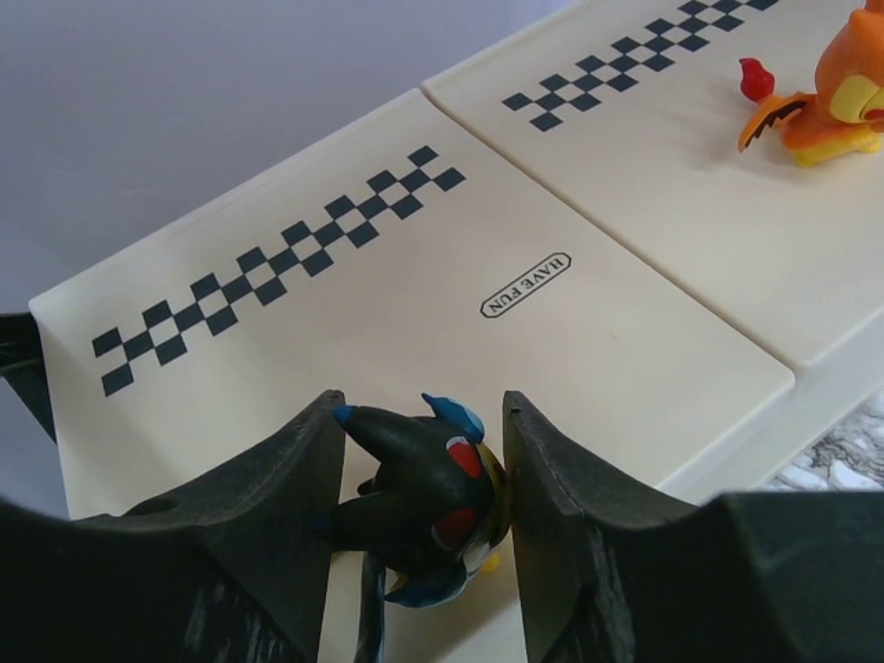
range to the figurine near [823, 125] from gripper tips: 185 mm
